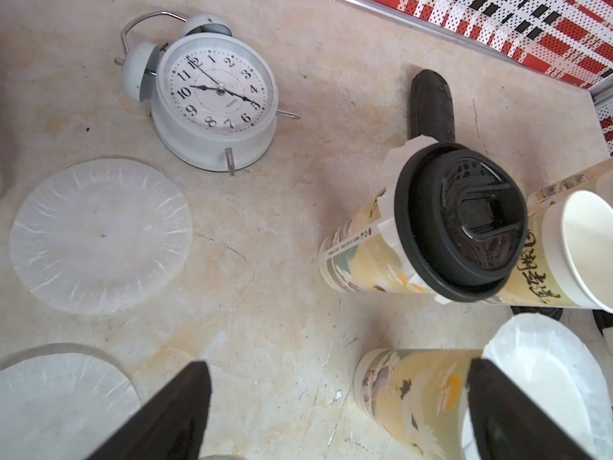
Q1. Forward gap along the gripper's axis between gripper tips and the capped cup located at column 360, row 255? A rough figure will do. Tell me briefly.
A1. 13 cm along the approach axis.

Q2. to reach the capped cup located at column 360, row 255 do the jaws go right? (Y/N)
A2. Y.

